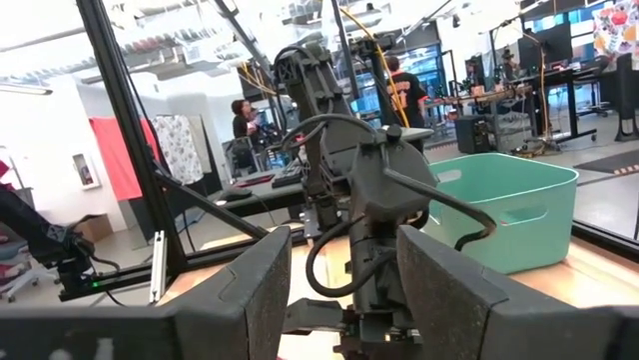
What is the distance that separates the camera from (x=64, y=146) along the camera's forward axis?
426.6 centimetres

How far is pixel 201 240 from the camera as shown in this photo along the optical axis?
2.889 ft

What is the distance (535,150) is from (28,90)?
6274 mm

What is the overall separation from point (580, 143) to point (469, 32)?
2.17 m

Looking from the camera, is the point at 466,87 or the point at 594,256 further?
the point at 466,87

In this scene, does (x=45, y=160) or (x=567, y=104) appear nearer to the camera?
(x=567, y=104)

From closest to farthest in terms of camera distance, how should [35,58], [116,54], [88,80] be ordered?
1. [116,54]
2. [35,58]
3. [88,80]

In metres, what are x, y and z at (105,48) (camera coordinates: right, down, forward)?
(-0.425, -0.266, 0.643)

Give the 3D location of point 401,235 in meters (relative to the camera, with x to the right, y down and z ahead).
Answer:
(0.026, 0.017, 0.100)

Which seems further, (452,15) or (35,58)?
(452,15)

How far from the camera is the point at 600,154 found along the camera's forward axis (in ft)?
10.54

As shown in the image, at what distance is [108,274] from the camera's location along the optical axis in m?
0.76

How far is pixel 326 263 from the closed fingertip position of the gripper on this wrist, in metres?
0.51

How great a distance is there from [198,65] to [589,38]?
5.17 metres

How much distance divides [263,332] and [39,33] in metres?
5.24

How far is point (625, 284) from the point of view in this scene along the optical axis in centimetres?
37.0

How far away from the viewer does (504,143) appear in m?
3.99

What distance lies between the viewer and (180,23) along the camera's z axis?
4.09 meters

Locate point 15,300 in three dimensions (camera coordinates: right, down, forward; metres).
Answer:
(-3.022, 1.198, 3.215)

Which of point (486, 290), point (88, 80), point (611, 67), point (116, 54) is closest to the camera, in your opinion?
point (486, 290)

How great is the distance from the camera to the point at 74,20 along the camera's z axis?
3807mm

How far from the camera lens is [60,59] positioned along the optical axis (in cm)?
406.5

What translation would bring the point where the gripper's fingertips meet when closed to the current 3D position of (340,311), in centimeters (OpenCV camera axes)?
(0.9, 8.9, 15.6)

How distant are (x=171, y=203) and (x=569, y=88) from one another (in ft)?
14.59

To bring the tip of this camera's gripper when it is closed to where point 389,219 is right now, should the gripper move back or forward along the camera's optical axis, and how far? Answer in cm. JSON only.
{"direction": "forward", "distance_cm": 14.9}

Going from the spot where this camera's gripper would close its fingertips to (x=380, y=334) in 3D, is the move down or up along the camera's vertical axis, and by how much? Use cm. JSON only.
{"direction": "down", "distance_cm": 10.8}

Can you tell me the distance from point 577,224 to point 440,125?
188.30 inches
